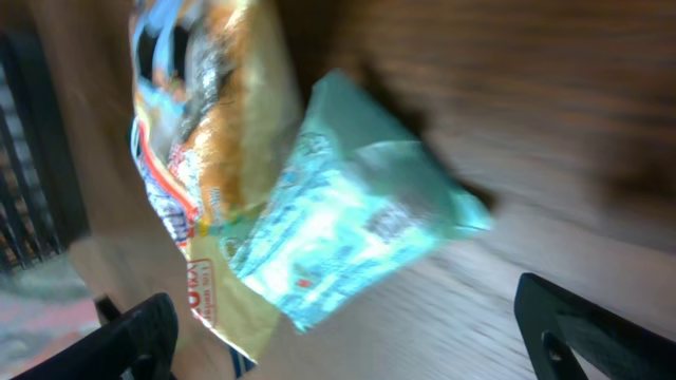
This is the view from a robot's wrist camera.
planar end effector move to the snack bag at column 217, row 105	left 4.0 centimeters; up 4.9 centimeters
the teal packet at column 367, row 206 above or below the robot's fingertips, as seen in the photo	above
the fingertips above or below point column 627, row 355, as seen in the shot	above
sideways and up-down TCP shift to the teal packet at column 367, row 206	right 1.2 centimeters; up 1.3 centimeters
